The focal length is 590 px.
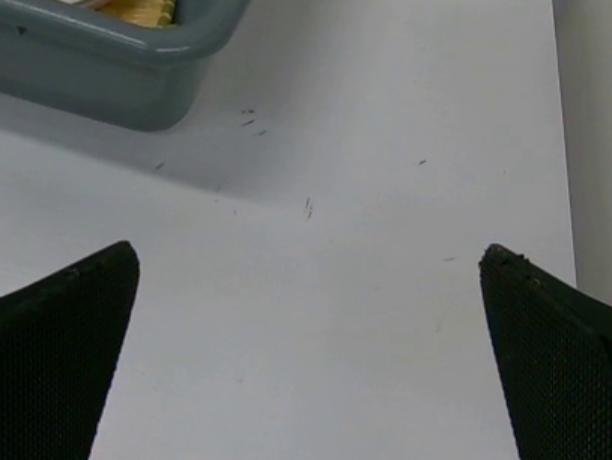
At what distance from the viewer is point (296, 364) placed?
0.412m

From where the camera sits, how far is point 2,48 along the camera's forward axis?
1.209ft

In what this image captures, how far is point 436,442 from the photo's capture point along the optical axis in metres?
0.411

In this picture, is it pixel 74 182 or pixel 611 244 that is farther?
pixel 611 244

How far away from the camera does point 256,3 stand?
1.729 feet

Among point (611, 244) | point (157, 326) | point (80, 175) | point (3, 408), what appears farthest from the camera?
point (611, 244)

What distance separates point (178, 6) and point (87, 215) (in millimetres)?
202

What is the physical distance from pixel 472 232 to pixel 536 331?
38.5 cm

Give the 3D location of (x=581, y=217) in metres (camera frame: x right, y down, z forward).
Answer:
(0.256, -0.012, 0.538)

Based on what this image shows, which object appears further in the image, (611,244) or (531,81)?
(531,81)

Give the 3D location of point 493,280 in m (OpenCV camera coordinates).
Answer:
(0.043, 0.011, 0.136)

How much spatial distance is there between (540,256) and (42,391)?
0.449 metres

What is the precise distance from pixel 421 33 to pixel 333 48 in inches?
3.81

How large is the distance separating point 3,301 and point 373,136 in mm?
417

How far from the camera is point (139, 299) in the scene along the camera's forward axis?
40.6cm

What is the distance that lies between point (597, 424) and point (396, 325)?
355 mm

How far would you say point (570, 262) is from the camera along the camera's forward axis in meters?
0.489

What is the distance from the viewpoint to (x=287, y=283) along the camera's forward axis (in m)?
0.432

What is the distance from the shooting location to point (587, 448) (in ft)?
0.290

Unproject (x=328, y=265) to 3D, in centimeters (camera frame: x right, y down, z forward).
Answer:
(1.7, 2.6, 44.4)

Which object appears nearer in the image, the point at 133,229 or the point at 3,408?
the point at 3,408

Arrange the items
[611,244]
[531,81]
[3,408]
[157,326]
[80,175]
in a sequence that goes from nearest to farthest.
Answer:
1. [3,408]
2. [157,326]
3. [80,175]
4. [611,244]
5. [531,81]

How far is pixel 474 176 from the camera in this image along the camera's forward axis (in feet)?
1.651
